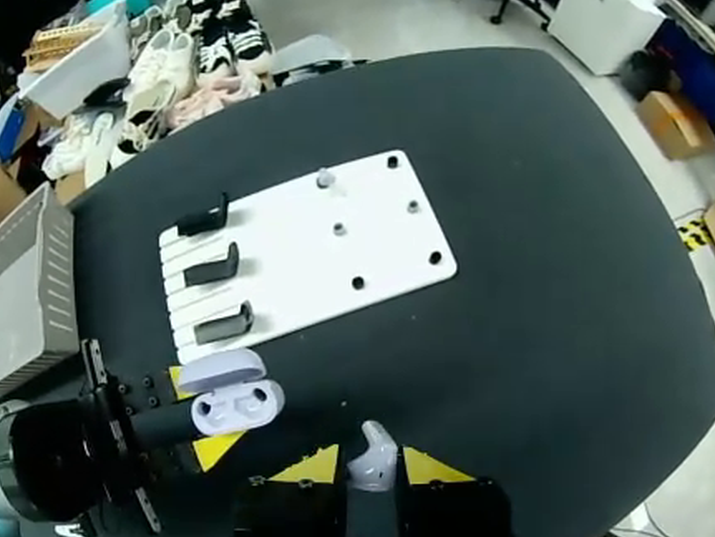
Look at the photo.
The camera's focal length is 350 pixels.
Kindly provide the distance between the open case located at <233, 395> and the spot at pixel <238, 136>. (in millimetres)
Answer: 358
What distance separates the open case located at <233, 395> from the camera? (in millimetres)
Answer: 164
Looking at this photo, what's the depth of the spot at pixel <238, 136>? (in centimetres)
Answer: 41.5
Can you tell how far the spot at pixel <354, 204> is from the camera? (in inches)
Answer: 14.4
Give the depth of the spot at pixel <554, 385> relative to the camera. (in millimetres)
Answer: 307
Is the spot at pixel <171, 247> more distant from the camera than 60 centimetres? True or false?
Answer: false
